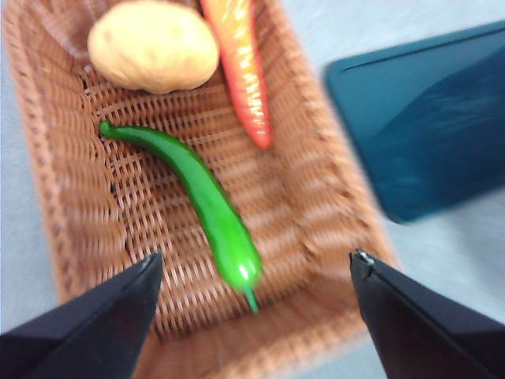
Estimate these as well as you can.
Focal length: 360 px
<question>Which of the red-orange fruit at (x=241, y=71) or the glossy green pepper at (x=201, y=198) would a wiper moving downward from the image's top border reach sooner?</question>
<answer>The red-orange fruit.</answer>
<question>Does the pale yellow fruit at (x=152, y=46) appear somewhere other than right of the photo's centre?</question>
<answer>Yes.</answer>
<question>Which direction should a lid resting on the pale yellow fruit at (x=152, y=46) be shifted in the image to cover the red-orange fruit at (x=241, y=71) instead, left or right?</question>
<answer>Right.</answer>
